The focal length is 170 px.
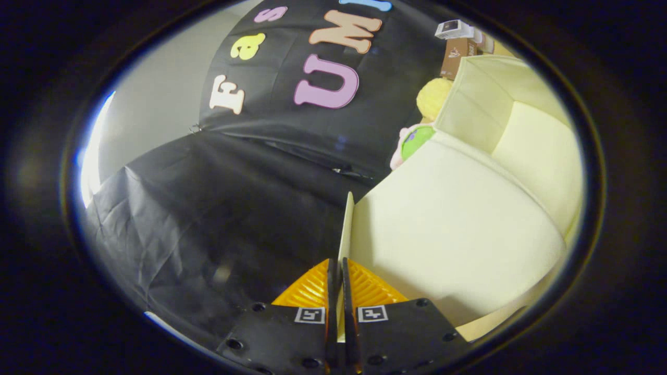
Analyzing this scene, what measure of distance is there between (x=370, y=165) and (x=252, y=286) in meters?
0.83

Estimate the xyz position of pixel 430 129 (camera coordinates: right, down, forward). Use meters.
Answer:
(0.248, -0.199, 0.382)

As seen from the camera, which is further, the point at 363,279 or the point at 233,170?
the point at 233,170

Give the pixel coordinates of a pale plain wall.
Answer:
[167, 94]

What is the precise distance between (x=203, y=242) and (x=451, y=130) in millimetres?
739

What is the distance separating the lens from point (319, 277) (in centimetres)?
10.9

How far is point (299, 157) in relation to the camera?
2.868 ft

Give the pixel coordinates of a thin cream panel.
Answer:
(344, 229)

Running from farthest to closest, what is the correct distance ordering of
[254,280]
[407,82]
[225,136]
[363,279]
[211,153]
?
[225,136] → [211,153] → [407,82] → [254,280] → [363,279]

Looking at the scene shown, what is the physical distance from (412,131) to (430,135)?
6.1 centimetres

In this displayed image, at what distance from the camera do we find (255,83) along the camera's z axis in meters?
0.63

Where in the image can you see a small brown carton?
(457, 54)

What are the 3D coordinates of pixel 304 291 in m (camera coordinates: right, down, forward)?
(-0.022, 0.071, 0.090)

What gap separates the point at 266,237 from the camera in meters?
0.54

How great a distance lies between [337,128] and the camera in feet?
2.59

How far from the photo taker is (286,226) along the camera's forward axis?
60.6cm

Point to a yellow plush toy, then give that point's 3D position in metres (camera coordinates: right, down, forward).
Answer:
(432,96), at (0.262, -0.312, 0.345)

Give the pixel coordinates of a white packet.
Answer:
(454,28)

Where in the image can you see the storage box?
(448, 234)

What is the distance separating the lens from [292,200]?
0.69 m

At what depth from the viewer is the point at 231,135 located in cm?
82.6

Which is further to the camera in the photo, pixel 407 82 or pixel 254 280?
pixel 407 82

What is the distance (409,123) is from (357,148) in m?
0.31
